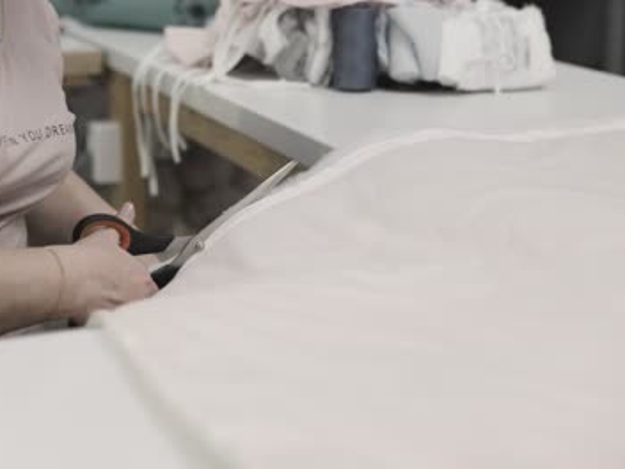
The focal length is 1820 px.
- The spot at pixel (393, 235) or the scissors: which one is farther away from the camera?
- the scissors
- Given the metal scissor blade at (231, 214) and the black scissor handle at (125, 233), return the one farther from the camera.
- the black scissor handle
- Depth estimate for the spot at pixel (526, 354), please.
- 1.21 m
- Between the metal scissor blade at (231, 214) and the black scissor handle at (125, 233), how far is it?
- 0.25 m
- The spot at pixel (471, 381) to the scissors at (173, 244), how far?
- 0.63 m
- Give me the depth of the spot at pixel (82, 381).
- 1.18 m
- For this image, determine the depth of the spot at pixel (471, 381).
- 1.17 m
